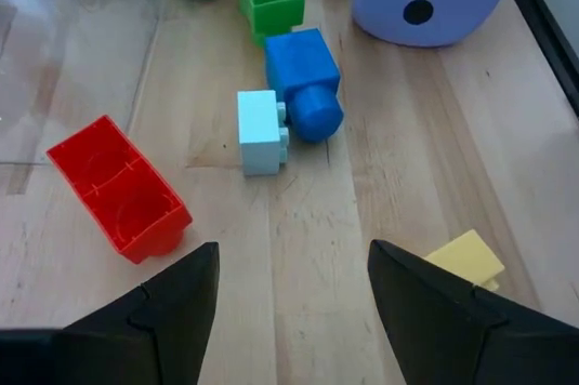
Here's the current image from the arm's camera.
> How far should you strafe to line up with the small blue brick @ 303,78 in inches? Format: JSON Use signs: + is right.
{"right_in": 0.4}
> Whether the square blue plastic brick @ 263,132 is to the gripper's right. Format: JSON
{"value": false}
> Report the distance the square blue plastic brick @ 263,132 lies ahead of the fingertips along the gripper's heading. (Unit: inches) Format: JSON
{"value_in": 2.7}
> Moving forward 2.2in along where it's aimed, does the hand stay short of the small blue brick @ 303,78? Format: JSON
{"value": true}
